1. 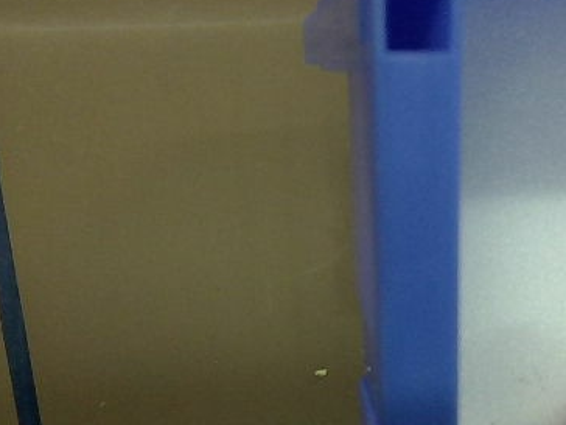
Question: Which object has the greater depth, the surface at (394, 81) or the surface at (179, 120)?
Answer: surface at (179, 120)

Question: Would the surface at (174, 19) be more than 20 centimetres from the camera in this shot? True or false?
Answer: true

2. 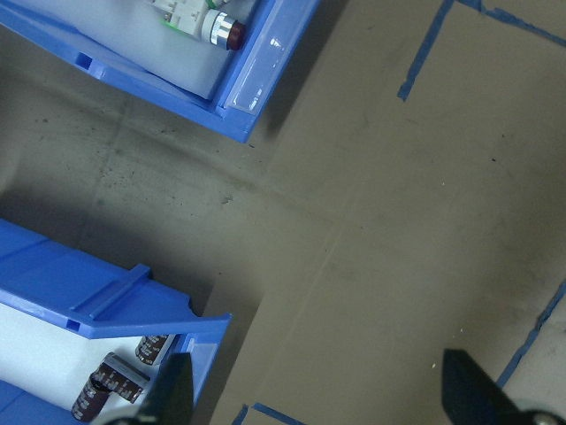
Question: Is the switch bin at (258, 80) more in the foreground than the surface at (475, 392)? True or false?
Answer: false

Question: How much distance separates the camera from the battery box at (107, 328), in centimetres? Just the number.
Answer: 32.7

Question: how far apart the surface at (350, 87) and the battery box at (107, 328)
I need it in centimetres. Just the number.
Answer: 30.7

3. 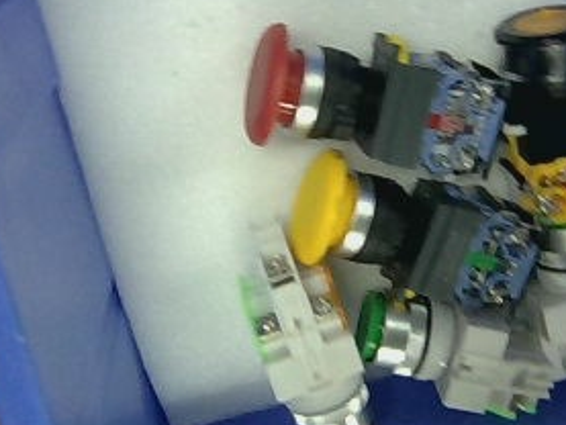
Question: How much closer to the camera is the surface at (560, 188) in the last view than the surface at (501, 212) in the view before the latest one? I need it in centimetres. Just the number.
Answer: 11.8

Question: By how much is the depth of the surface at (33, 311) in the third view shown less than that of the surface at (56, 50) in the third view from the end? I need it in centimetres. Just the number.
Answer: 8.5

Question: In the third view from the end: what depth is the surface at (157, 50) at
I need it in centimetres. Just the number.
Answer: 31.2

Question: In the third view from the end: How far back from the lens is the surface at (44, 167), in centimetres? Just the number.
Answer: 32.4

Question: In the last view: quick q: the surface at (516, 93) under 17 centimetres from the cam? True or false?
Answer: false

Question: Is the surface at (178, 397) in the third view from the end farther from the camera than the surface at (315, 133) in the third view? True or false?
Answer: true

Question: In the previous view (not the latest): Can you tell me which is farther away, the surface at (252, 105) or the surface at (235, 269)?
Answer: surface at (235, 269)

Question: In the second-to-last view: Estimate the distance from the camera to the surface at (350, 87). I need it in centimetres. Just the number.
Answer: 40.1

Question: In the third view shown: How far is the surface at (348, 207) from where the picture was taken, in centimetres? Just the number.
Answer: 29.6

